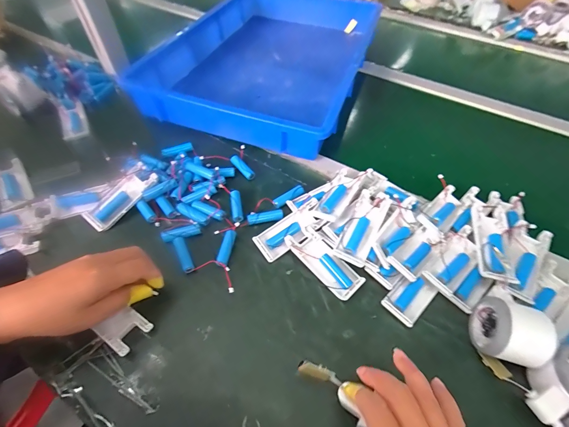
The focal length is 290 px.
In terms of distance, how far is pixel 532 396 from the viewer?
27.2 cm

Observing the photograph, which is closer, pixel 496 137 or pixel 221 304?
pixel 221 304

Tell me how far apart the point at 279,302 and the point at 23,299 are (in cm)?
24.3

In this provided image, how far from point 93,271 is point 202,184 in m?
0.199

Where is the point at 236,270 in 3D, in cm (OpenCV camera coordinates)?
(-5.9, 7.0, 36.3)

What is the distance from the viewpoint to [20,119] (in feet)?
1.812

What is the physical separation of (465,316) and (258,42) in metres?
0.700

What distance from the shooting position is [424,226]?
15.42 inches

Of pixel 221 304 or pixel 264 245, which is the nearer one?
pixel 221 304

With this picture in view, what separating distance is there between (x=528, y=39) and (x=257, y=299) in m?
0.975

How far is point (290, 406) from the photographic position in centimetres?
28.8

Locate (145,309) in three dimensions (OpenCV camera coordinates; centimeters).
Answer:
(-16.0, 11.1, 33.8)

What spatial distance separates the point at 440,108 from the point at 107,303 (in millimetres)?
774

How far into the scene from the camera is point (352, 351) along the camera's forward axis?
32.0cm

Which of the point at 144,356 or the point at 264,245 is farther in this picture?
the point at 264,245

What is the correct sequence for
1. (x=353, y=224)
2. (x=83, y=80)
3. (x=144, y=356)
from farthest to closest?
(x=83, y=80)
(x=353, y=224)
(x=144, y=356)

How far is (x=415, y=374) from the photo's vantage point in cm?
24.5

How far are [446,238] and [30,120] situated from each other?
74.5 cm

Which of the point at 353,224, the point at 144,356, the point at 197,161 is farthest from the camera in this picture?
the point at 197,161

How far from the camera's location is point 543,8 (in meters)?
0.752

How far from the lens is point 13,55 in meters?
0.648

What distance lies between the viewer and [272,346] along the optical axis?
0.319 m

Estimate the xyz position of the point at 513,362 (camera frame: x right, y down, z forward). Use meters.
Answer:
(0.235, 0.154, 0.301)
